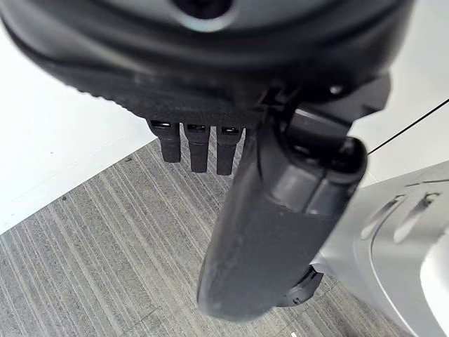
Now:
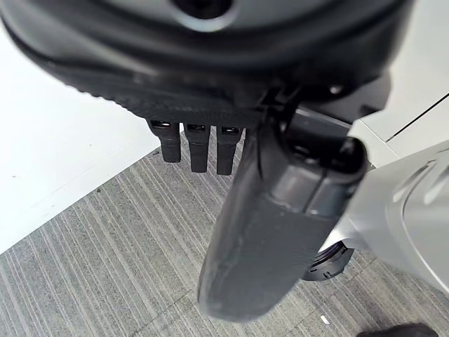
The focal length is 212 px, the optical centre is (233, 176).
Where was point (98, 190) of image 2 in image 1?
[64, 198]
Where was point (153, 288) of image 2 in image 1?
[119, 304]
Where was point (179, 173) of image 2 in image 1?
[153, 182]
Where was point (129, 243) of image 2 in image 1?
[95, 256]
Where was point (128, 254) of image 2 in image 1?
[94, 268]
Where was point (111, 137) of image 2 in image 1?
[75, 144]
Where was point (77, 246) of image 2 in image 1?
[39, 258]
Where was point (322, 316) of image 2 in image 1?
[292, 334]
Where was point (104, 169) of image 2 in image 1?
[69, 176]
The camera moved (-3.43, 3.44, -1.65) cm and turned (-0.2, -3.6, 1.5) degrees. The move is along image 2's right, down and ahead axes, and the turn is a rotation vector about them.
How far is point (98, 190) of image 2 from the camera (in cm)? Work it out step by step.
Match in image 1: (64, 198)
Lens distortion: small
Corrected for the turn = (64, 198) rotated by (0.2, 3.6, -1.5) degrees = (85, 200)
Parallax in x = 85 − 98 = -13 px
Pixels from centre = 85 − 233 = -148 px
Depth = (focal length × move right − pixels from centre × move ahead) ÷ parallax = (212 × (-3.43) − (-148) × (-1.65)) ÷ (-13) = (-727.16 − 244.2) ÷ (-13) = -971.36 ÷ (-13) = 74.7 cm
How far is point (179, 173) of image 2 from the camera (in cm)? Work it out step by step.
Match in image 1: (153, 182)
Lens distortion: small
Corrected for the turn = (153, 182) rotated by (0.2, 3.6, -1.5) degrees = (168, 183)
Parallax in x = 168 − 179 = -11 px
Pixels from centre = 168 − 233 = -65 px
Depth = (focal length × move right − pixels from centre × move ahead) ÷ parallax = (212 × (-3.43) − (-65) × (-1.65)) ÷ (-11) = (-727.16 − 107.25) ÷ (-11) = -834.41 ÷ (-11) = 75.9 cm
